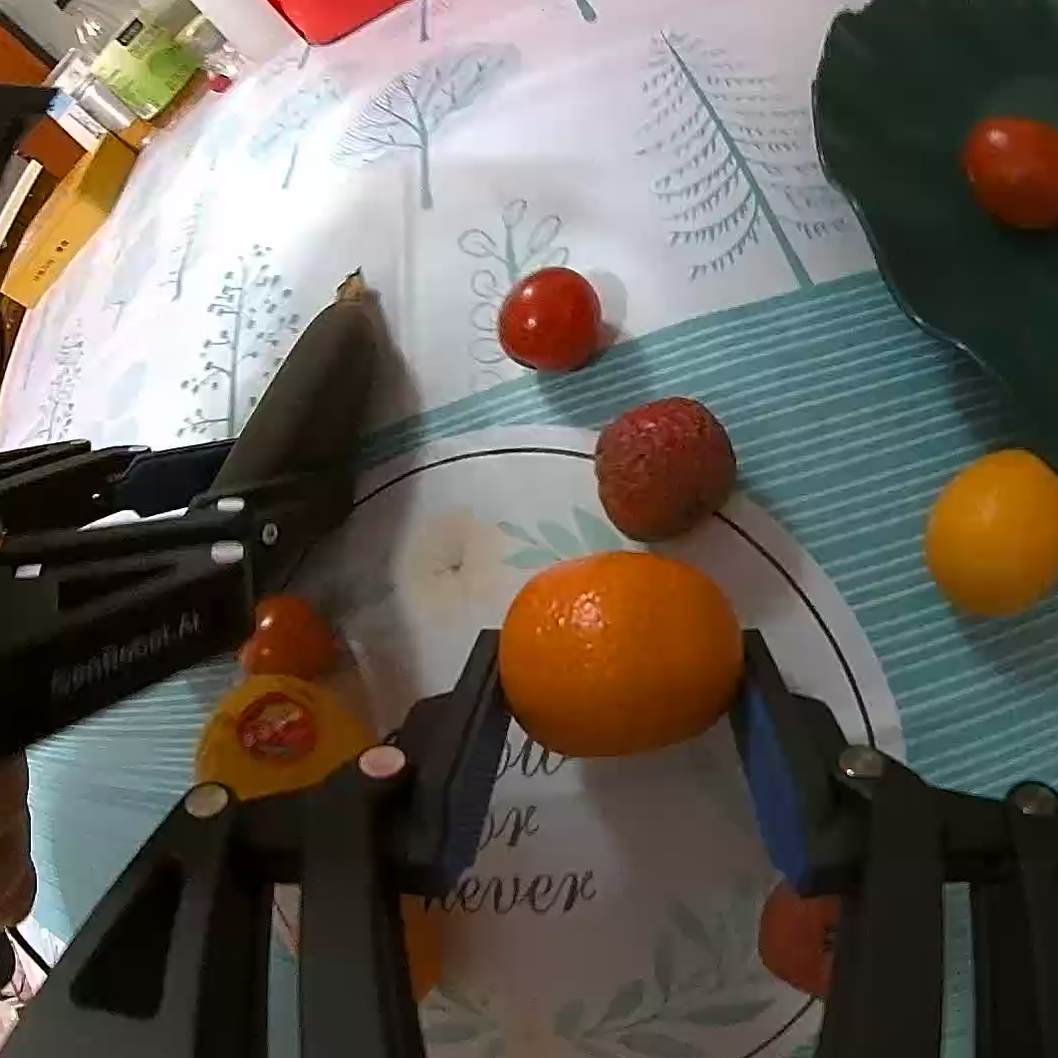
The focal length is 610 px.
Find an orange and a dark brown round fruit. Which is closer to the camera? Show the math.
Orange: at (619, 648), depth ≈ 9.4 cm
Dark brown round fruit: at (663, 463), depth ≈ 12.1 cm
Depths: 9.4 < 12.1
Answer: orange
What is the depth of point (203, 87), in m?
0.36
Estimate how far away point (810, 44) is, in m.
0.18
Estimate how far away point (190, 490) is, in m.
0.15
